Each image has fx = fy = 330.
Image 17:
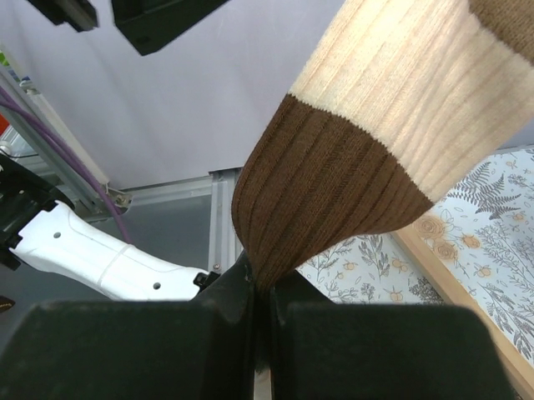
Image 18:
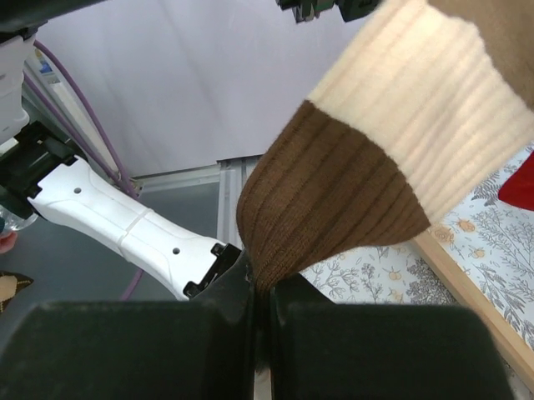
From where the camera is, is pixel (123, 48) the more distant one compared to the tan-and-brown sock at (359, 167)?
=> yep
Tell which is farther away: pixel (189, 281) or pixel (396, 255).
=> pixel (396, 255)
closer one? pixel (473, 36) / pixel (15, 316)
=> pixel (473, 36)
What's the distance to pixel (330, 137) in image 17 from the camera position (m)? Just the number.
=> 0.088
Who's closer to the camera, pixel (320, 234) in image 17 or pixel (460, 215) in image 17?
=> pixel (320, 234) in image 17
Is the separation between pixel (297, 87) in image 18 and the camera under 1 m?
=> yep
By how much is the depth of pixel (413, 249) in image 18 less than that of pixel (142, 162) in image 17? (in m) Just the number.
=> 0.114
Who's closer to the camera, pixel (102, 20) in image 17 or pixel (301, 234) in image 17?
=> pixel (301, 234) in image 17
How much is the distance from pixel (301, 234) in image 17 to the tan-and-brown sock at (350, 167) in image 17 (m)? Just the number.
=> 0.023
